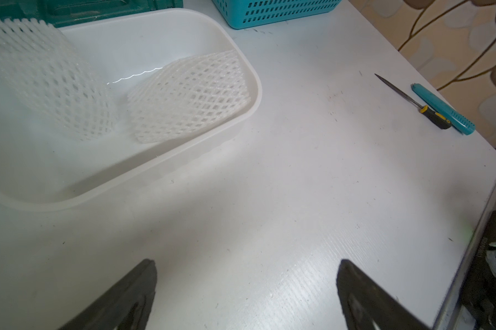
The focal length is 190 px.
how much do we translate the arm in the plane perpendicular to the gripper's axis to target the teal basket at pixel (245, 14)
Left: 3 millimetres, then up: 156 millimetres

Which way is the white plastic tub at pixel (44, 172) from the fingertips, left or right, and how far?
Left: 206 millimetres

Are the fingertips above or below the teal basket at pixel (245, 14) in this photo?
Below

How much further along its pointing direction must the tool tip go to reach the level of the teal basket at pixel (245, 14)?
313 millimetres

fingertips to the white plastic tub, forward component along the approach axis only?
102 millimetres

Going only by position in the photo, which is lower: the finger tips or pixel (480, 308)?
Pixel (480, 308)

